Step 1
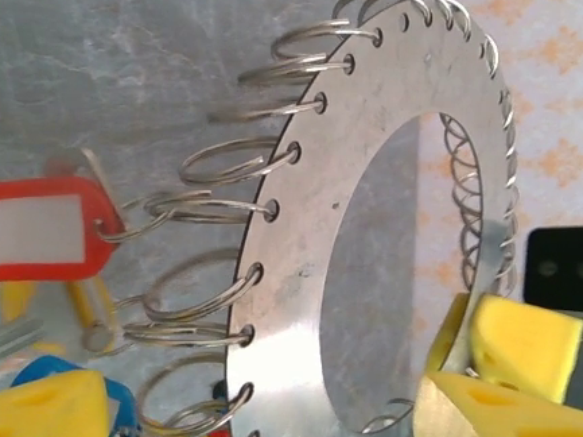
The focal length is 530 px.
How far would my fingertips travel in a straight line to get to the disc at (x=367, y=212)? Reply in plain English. About 44.6 cm from the disc at (x=367, y=212).
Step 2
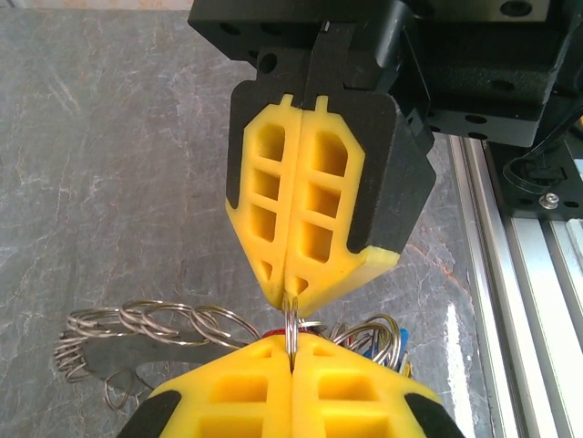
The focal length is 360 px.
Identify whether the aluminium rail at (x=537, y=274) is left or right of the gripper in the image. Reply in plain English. Easy: right.
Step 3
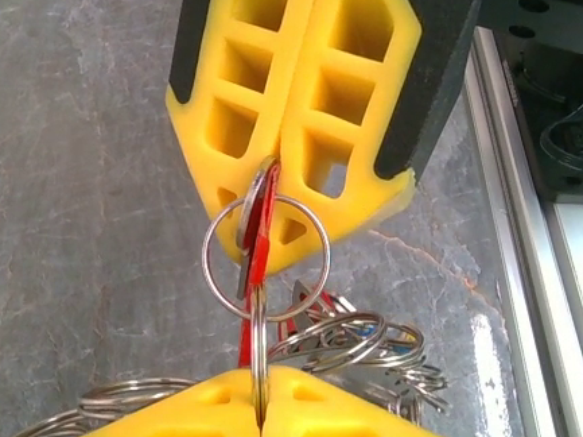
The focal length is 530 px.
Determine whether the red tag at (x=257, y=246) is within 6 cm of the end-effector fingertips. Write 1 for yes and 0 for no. 1
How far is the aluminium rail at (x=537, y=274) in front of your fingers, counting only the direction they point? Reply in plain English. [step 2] Estimated 15.4 cm.
